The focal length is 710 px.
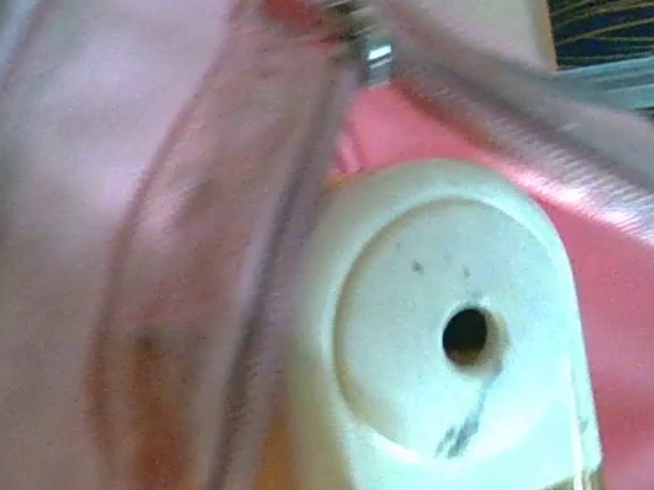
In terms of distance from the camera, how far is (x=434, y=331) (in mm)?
93

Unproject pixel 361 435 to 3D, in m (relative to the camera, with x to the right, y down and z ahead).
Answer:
(0.004, 0.025, 0.089)

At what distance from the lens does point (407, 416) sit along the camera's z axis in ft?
0.30

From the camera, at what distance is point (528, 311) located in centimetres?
9.9

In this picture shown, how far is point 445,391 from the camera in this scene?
0.311 feet

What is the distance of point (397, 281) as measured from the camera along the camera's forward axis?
9.1 cm

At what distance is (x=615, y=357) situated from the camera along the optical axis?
7.03 inches

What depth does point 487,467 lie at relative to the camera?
9.9 cm

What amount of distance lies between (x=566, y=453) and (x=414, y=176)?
48 millimetres

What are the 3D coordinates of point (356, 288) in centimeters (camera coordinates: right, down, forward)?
(0.4, 0.6, 9.0)

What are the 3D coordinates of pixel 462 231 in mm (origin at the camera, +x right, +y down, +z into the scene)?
(18, -2, 94)

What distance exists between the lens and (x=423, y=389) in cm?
9.3

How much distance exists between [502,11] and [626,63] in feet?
0.61

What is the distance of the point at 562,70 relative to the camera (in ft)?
2.91

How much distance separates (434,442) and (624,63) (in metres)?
0.88
